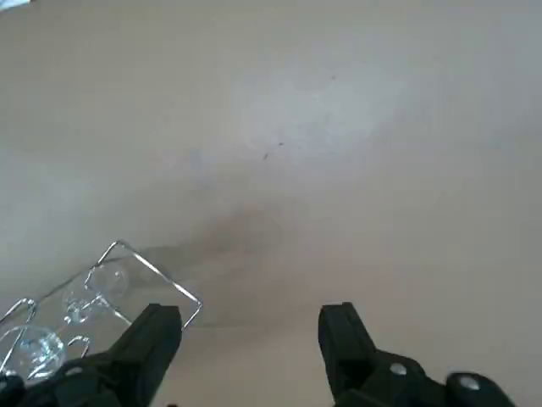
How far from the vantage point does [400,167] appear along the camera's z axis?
1.907ft

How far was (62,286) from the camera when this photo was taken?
598mm

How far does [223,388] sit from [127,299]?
0.259 meters

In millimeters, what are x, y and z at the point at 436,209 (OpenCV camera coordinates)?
(299, 6, 599)

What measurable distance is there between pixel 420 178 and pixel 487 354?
0.398 meters

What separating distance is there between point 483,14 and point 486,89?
0.118 meters

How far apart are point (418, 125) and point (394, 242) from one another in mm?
215

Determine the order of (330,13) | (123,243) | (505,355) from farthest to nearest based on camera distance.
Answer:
(505,355) > (123,243) > (330,13)

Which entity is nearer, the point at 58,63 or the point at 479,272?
the point at 58,63

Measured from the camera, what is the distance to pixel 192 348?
63.0cm

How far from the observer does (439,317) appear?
2.104 feet

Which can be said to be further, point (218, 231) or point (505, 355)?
point (505, 355)

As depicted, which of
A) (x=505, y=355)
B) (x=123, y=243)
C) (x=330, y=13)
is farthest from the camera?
(x=505, y=355)

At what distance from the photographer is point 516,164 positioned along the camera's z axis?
1.924 feet

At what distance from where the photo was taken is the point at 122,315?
0.613 meters

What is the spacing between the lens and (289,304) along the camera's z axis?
2.038 feet

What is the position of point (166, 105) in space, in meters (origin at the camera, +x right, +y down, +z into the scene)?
(-0.181, -0.170, 0.550)

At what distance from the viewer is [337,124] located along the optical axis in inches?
22.21

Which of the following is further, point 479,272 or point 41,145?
point 479,272

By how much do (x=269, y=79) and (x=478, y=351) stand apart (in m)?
0.669

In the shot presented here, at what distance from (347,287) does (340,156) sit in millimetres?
246

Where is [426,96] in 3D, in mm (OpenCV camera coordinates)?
(262, -190, 559)

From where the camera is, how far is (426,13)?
534 mm
